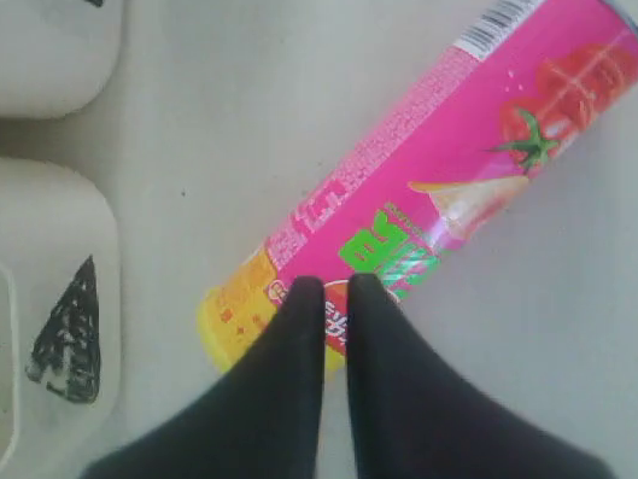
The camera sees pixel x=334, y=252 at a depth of 24 cm.
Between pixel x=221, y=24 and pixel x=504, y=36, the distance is 16 cm.
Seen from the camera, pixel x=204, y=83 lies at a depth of 33 cm.
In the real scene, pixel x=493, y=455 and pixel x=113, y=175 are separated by 32 cm, point to point.
